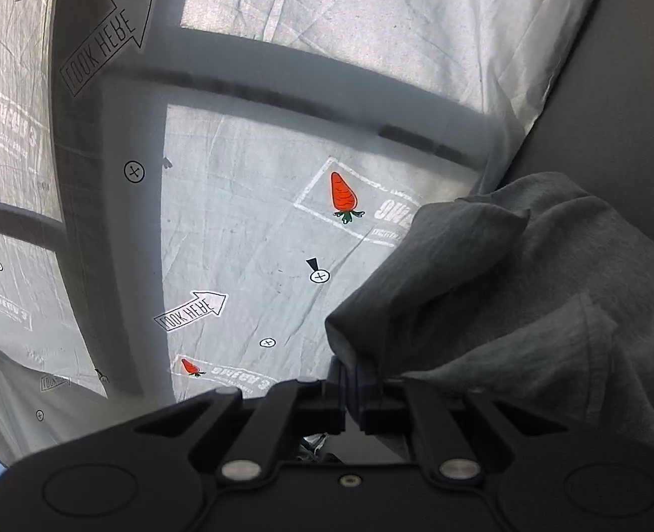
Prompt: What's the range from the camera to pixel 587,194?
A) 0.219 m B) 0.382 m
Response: A

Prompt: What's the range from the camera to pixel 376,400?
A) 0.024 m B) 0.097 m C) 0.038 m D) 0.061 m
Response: B

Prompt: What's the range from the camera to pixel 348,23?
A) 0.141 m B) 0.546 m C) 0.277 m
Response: C

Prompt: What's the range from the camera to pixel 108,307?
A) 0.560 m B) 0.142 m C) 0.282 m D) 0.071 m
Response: A

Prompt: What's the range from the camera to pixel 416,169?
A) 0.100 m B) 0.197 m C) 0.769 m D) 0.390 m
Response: D

